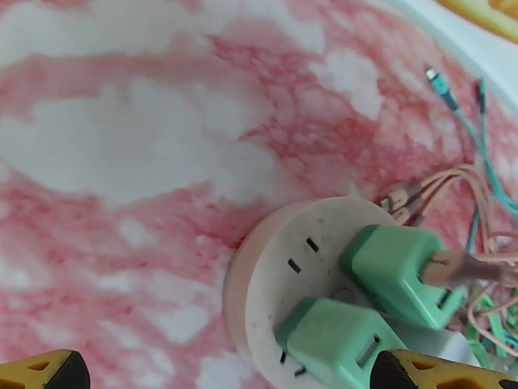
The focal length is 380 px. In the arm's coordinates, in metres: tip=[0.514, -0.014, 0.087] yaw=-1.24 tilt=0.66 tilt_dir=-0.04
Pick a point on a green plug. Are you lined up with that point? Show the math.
Green plug: pixel (384, 259)
Going straight down, the gripper lands at: (159, 309)
Gap right in the picture ≈ 0.075 m
Gap up in the picture ≈ 0.024 m
Picture right, in the arm's axes = (cos(yaw), sin(yaw)) = (cos(-1.24), sin(-1.24)) = (0.325, -0.946)
Picture up, in the arm's axes = (-sin(yaw), cos(yaw)) = (0.946, 0.325)
Move = gap right × picture right + gap up × picture up = 0.075 × (0.325, -0.946) + 0.024 × (0.946, 0.325) = (0.047, -0.063) m
Goal = tip + move = (0.514, -0.014) + (0.047, -0.063) = (0.561, -0.077) m
Length of the move = √(0.047² + (-0.063)²) = 0.079 m
Lined up (within 0.02 m)? 0.079 ≥ 0.02, so no
